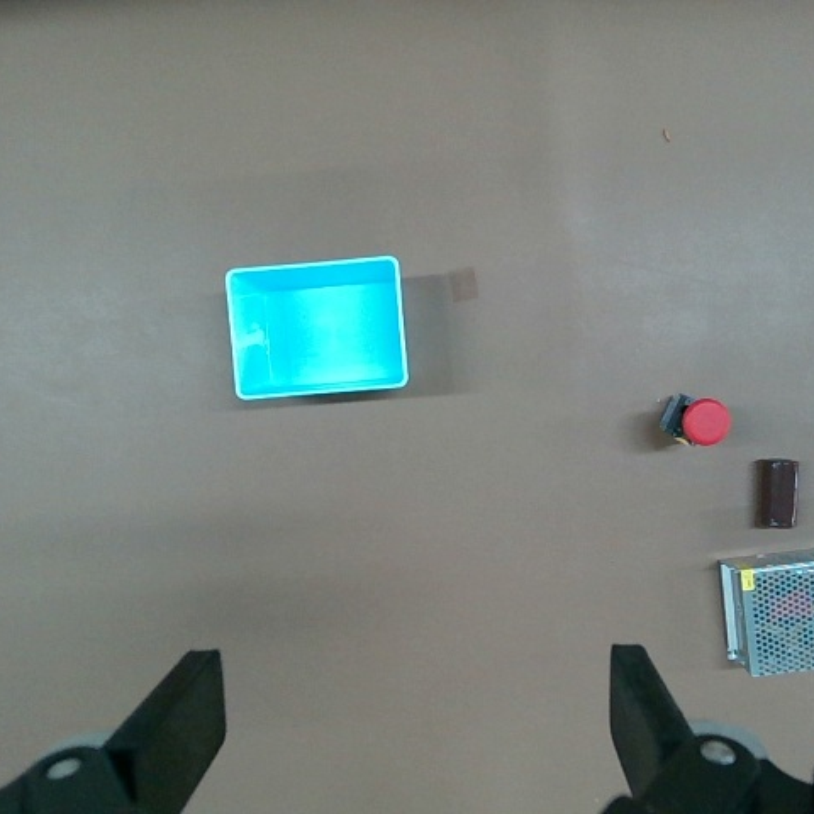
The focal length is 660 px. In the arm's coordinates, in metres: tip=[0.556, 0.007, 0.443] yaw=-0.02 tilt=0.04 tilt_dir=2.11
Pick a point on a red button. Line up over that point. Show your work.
Red button: at (706, 419)
Going straight down, the gripper lands at: (462, 455)
Offset right in the image ≈ 0.202 m
Offset up in the image ≈ 0.035 m
Image right, in the arm's axes = (cos(yaw), sin(yaw)) = (cos(-0.02), sin(-0.02)) = (1.000, -0.020)
Image up, in the arm's axes = (-sin(yaw), cos(yaw)) = (0.020, 1.000)
Move = offset right · image right + offset up · image up = 0.202 · (1.000, -0.020) + 0.035 · (0.020, 1.000) = (0.203, 0.031) m
Goal = tip + move = (0.556, 0.007) + (0.203, 0.031) = (0.759, 0.038) m
Distance to move = √(0.203² + 0.031²) = 0.205 m
Lined up before the move (within 0.02 m)? 0.205 ≥ 0.02, so no
